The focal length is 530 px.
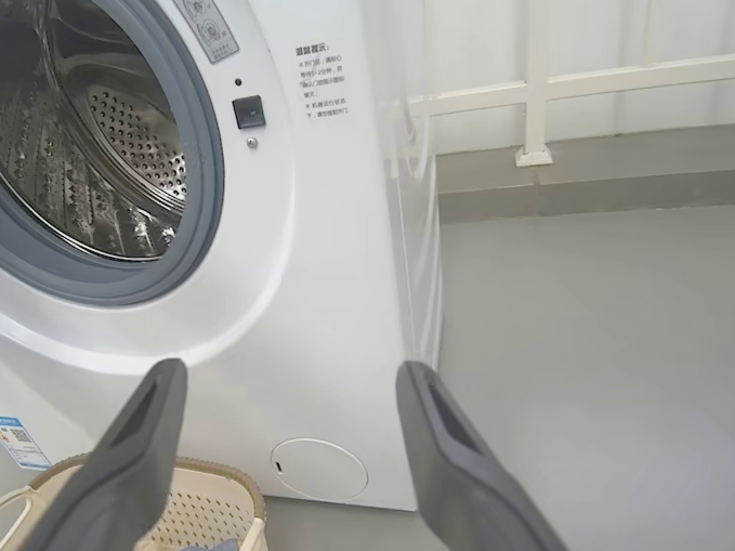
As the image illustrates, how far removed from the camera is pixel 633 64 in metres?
1.225

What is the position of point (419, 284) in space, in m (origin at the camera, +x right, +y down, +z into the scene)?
(0.050, 0.009, 0.566)

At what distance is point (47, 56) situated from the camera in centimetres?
73.0

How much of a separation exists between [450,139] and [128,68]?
811mm

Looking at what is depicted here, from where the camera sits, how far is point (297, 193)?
406 mm

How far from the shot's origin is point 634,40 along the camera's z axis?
3.950ft

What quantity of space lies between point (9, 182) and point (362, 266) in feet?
1.420

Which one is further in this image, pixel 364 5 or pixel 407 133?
pixel 407 133

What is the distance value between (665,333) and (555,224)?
402 mm

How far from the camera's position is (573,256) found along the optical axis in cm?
106.8

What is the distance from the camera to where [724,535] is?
1.806 ft

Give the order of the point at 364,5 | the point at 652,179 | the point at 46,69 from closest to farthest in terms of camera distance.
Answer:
the point at 364,5 < the point at 46,69 < the point at 652,179

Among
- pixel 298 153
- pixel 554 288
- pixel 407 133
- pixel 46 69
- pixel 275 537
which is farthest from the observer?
pixel 554 288

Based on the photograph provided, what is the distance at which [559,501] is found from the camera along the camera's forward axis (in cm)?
60.3

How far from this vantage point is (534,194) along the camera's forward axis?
1206 millimetres

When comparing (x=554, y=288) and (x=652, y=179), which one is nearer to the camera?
(x=554, y=288)

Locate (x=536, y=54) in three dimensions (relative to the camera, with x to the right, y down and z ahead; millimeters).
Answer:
(332, -443, 1197)

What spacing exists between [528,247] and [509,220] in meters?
0.137

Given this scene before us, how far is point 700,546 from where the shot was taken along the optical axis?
0.544 m

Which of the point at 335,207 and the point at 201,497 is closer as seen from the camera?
the point at 335,207

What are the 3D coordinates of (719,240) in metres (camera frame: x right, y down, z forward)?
(0.602, -0.056, 1.039)

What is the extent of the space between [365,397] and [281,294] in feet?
0.426

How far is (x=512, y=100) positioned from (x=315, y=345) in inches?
37.38
